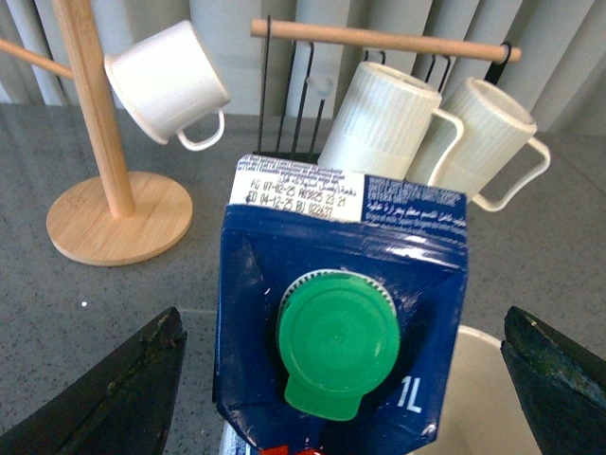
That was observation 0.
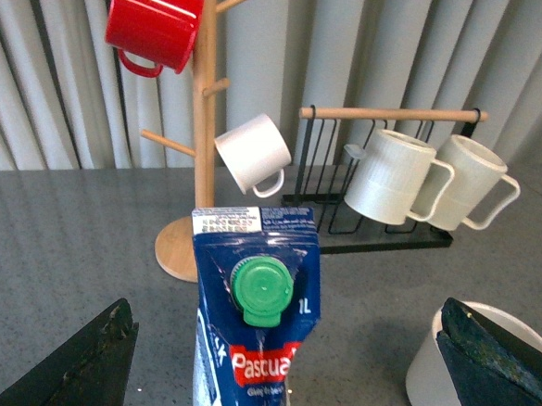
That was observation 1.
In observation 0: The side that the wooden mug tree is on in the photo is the left.
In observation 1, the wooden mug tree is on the left.
